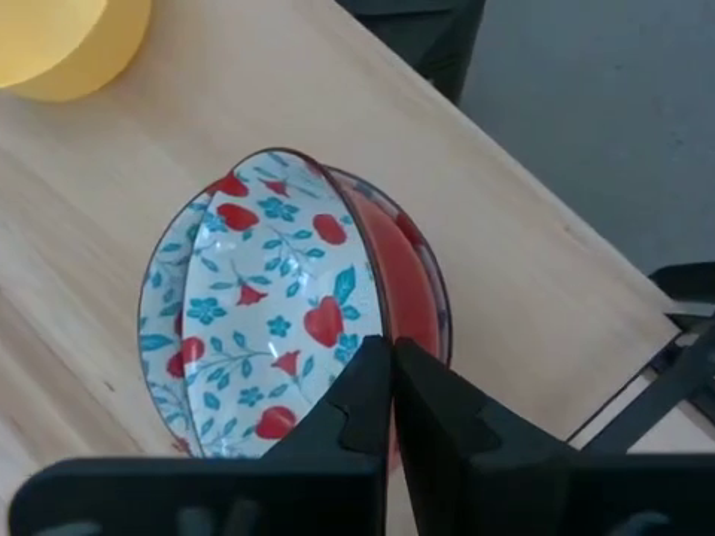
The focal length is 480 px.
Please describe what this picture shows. A dark gripper is holding the rim of a patterned bowl with a red exterior, which is tilted over another patterned dish on a light wooden surface, with part of a yellow object in the corner.
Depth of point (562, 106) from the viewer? 117.2 centimeters
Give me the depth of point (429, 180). 22.6 centimeters
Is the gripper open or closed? Closed on a bowl's rim
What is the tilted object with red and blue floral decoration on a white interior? A bowl
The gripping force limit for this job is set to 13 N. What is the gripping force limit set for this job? 13 N
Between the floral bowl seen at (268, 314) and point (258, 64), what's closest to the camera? The floral bowl seen at (268, 314)
